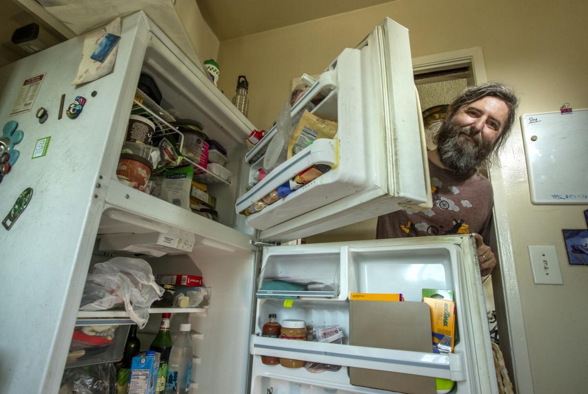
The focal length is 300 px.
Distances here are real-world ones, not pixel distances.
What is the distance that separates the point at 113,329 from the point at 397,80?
0.98 meters

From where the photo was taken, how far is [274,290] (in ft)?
3.10

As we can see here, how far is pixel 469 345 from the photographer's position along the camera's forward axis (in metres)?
0.68

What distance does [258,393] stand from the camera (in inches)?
37.8

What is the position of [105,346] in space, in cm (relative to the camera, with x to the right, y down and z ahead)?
(-55, 44, 88)

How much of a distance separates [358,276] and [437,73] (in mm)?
1172

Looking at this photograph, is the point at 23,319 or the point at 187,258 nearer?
the point at 23,319

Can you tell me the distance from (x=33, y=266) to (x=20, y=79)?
700 millimetres

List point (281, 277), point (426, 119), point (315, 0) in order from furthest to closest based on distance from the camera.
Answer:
point (426, 119), point (315, 0), point (281, 277)

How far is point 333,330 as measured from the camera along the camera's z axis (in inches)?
35.1

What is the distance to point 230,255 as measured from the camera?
1.20 m

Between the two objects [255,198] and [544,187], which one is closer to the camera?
[255,198]

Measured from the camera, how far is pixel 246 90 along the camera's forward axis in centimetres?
147

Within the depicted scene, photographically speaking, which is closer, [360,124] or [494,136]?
[360,124]

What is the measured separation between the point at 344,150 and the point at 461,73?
4.07 ft

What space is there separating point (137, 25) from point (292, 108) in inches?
17.9

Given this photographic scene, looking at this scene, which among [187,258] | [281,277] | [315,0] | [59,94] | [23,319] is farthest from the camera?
[315,0]

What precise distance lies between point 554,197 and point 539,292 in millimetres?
370

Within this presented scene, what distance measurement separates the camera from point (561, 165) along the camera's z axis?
1.18 m

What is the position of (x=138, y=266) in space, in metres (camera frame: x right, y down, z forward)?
(-0.45, 0.20, 0.86)

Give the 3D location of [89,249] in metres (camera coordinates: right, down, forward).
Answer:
(-0.41, 0.10, 0.60)

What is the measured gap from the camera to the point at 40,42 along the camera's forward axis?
0.98 m

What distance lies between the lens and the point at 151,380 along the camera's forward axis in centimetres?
89
